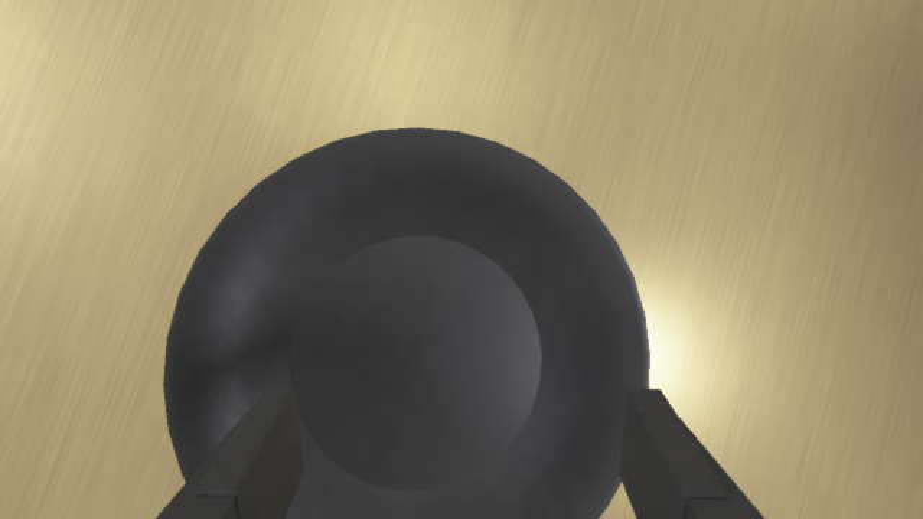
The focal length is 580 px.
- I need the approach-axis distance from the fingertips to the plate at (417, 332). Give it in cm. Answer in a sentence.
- The plate lies ahead of the gripper tips, along the gripper axis, by 9.1 centimetres.
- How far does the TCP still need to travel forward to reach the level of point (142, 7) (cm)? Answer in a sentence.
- Point (142, 7) lies ahead of the gripper tips, along the gripper axis, by 11.6 centimetres.
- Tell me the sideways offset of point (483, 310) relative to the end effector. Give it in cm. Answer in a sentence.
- The lateral offset of point (483, 310) from the gripper fingertips is 0.8 centimetres to the right.
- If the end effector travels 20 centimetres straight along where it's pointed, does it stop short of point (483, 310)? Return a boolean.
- false
